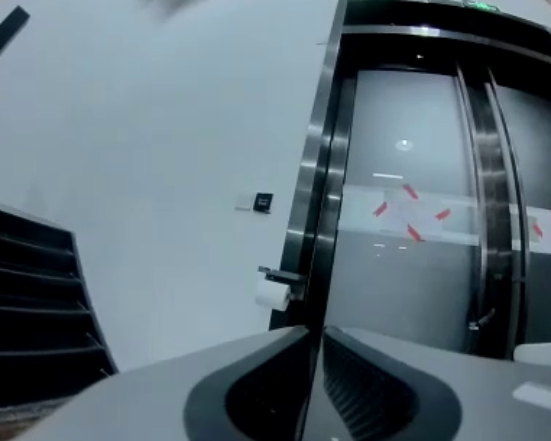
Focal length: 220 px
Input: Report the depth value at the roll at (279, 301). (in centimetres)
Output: 70.9
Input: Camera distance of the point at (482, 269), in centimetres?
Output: 67.1
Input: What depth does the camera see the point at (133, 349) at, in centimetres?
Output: 109.6
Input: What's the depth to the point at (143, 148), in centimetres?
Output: 151.7
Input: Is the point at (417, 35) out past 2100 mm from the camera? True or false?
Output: false
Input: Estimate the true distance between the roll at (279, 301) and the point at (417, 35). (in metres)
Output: 1.724
